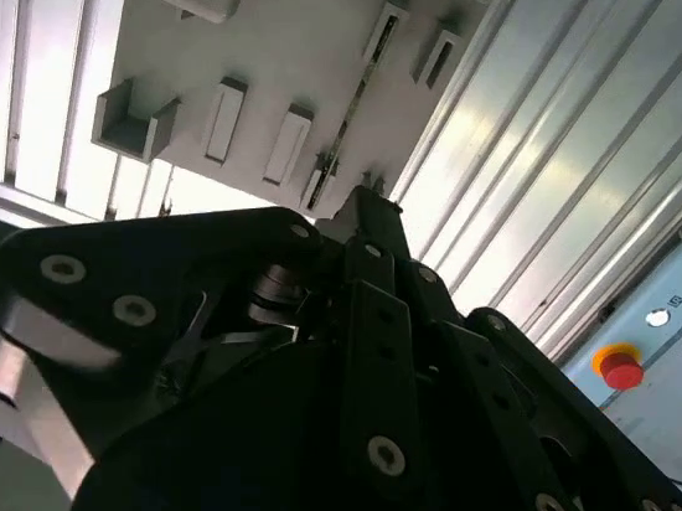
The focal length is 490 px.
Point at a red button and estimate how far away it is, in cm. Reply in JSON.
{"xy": [621, 372], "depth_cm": 38.0}
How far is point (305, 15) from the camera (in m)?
0.299
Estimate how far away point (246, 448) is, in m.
0.066
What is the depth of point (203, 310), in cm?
10.3
